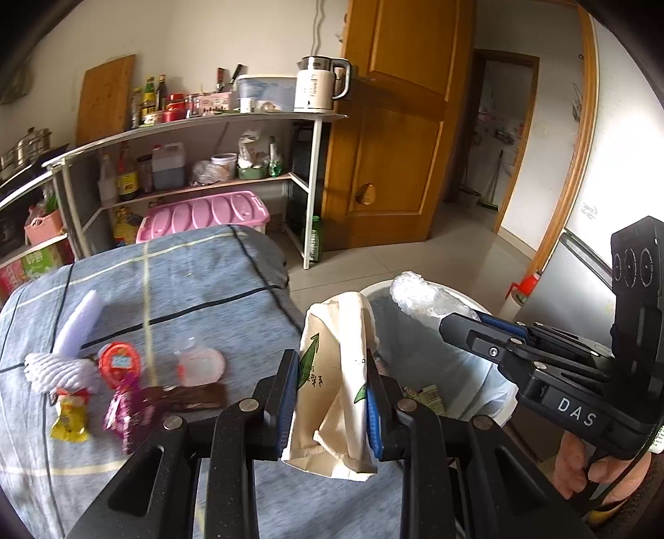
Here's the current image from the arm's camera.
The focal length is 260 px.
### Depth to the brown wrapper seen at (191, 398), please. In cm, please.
Roughly 18.0 centimetres.

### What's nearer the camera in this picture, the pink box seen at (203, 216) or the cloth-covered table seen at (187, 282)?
Looks like the cloth-covered table.

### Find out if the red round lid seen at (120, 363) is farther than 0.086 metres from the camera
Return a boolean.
True

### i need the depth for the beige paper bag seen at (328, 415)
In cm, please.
Close to 9.5 centimetres.

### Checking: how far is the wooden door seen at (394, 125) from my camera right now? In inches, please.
The wooden door seen at (394, 125) sits about 40.8 inches away.

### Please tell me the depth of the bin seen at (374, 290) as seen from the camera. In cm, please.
That's 33.6 centimetres.

